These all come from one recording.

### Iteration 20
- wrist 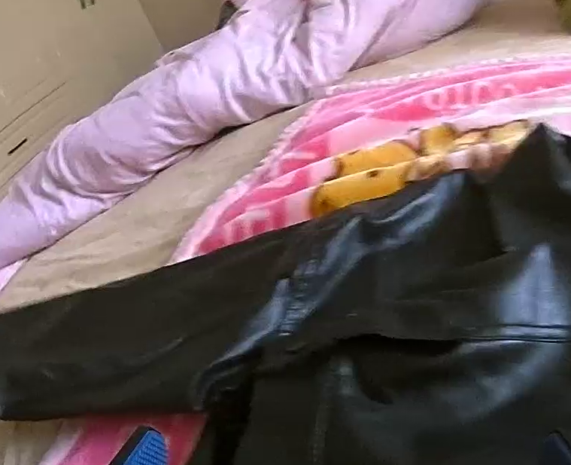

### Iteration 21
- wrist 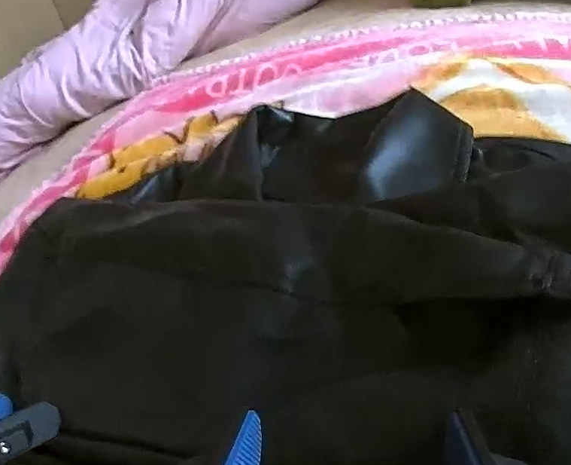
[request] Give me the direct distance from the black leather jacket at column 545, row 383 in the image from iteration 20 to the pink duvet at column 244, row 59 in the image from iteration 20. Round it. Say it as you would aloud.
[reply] sixty-nine centimetres
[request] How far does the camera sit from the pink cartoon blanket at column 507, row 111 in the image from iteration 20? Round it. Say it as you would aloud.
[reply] forty-three centimetres
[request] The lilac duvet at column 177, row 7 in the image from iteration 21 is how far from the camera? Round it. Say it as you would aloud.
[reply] seventy-three centimetres
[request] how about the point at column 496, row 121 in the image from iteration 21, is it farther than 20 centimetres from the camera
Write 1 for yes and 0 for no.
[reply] 1
